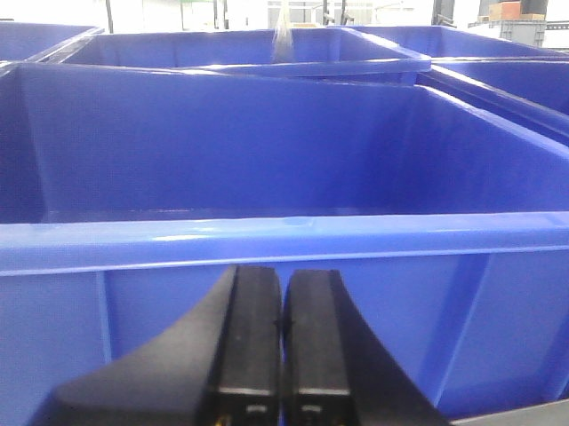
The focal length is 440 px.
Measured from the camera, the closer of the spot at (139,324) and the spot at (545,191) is the spot at (139,324).
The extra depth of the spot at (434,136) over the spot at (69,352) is 11.1 inches.
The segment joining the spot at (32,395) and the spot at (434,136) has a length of 17.4 inches.
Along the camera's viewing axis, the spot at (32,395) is 9.0 inches out.
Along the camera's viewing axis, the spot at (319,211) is 22.6 inches out.
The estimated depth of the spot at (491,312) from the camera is 10.6 inches.
